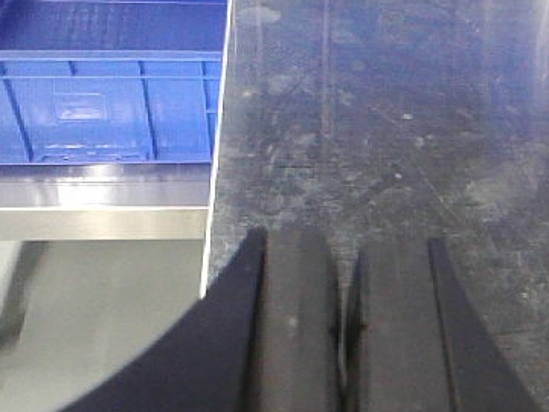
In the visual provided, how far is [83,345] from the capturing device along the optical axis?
1.237m

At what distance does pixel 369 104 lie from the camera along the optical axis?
1.260 feet

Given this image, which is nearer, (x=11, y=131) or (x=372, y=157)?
(x=372, y=157)

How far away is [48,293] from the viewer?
1297mm

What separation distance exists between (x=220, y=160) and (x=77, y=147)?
55.3 cm

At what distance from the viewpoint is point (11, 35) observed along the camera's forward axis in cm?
105.6

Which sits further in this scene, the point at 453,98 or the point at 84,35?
the point at 84,35

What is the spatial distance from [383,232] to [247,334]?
0.813 feet

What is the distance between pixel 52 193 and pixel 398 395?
825mm

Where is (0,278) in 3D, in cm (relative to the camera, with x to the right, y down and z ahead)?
(-45.0, 11.6, 131.6)

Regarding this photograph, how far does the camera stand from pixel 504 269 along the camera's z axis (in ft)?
1.053

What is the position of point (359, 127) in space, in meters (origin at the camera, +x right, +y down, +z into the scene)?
(0.042, -0.039, 0.374)

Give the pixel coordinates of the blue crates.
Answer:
(55, 48)

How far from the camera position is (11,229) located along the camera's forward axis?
87.2 cm

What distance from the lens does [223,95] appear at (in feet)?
1.257

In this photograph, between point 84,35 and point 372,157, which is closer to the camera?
point 372,157

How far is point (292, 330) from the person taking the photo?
0.096m

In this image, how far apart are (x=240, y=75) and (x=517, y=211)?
0.519ft
